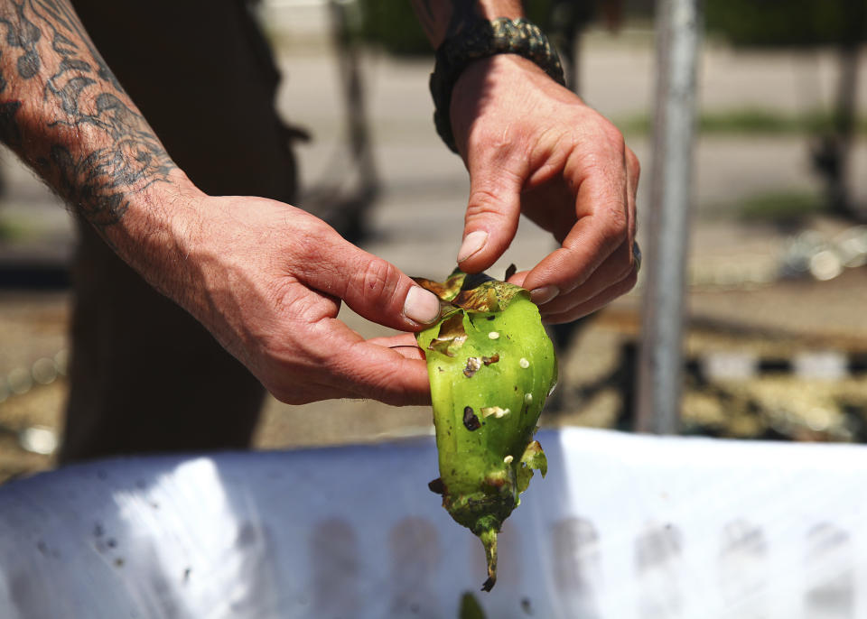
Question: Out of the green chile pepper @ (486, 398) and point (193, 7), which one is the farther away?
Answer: point (193, 7)

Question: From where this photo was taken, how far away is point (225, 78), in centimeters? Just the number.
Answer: 84.6

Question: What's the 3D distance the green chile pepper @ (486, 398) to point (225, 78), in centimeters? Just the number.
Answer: 35.9

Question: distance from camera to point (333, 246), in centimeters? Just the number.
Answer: 59.4

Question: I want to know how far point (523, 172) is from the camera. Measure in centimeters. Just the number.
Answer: 68.4

